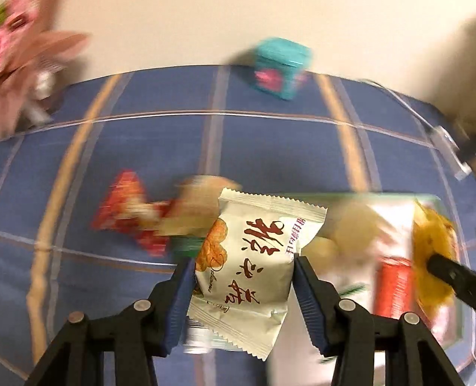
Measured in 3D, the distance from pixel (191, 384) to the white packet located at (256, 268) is 6.9 inches.
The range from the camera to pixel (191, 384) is 6.6 inches.
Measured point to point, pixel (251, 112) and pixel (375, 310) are 12.7 inches apart.
